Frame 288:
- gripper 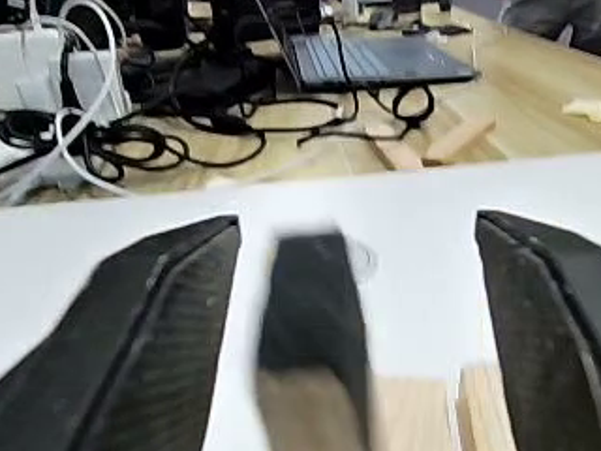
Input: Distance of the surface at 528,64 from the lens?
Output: 0.787 m.
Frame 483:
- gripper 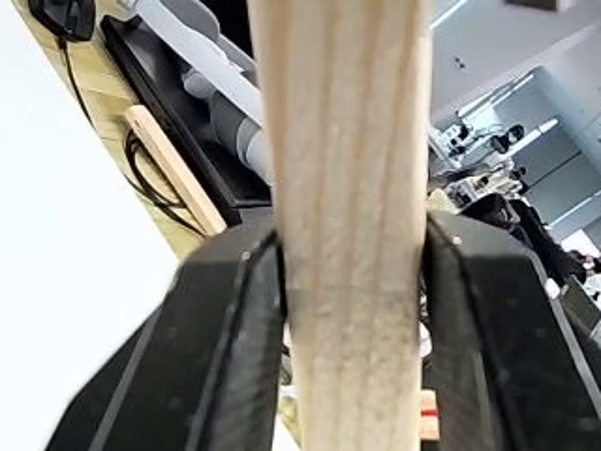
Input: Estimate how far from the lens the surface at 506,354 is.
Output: 0.061 m.
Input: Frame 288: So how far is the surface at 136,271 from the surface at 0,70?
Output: 0.575 m.
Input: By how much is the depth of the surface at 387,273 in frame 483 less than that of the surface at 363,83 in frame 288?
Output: 0.631 m.
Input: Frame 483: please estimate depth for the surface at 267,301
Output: 0.084 m.
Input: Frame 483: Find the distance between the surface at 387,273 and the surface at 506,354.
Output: 0.030 m.
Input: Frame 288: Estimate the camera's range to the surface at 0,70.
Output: 0.566 m.
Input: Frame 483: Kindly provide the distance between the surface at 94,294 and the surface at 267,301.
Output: 0.289 m.
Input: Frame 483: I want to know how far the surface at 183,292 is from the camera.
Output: 0.076 m.
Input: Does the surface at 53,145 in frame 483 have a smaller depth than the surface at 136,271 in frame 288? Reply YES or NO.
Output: NO.
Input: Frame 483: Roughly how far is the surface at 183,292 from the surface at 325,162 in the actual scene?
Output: 0.026 m.
